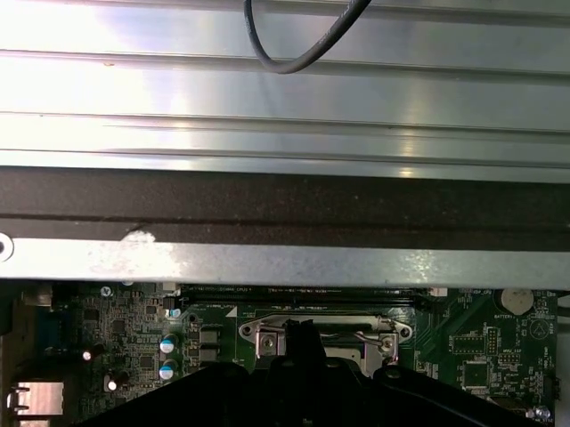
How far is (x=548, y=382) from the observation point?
0.216 metres

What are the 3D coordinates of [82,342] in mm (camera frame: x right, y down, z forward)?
(-119, 73, 207)

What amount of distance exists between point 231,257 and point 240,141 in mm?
207

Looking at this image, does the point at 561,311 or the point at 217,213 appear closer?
the point at 217,213

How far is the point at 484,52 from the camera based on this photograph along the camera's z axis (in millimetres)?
240

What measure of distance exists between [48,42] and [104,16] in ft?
0.126

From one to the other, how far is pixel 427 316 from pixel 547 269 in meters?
0.167

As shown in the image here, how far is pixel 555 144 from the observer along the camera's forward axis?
0.265 metres

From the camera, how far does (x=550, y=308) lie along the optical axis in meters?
0.218

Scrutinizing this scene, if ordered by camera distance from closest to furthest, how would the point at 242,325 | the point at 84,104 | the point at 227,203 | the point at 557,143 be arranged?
the point at 227,203 < the point at 242,325 < the point at 84,104 < the point at 557,143

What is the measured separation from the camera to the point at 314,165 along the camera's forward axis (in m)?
0.264

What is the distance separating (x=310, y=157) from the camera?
262 mm

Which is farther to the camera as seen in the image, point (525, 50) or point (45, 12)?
point (525, 50)

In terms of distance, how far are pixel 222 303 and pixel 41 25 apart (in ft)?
0.681

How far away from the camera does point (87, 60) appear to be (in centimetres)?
23.0

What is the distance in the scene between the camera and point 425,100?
0.251 metres

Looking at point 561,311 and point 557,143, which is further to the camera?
point 557,143

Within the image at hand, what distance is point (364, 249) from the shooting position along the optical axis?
6.0cm

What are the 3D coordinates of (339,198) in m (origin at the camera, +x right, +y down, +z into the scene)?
(0.009, -0.004, 0.059)

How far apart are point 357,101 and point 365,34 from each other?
0.142 feet

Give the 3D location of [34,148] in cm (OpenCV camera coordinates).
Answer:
(-17.3, -5.0, 24.2)

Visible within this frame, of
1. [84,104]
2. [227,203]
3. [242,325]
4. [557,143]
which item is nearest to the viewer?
[227,203]
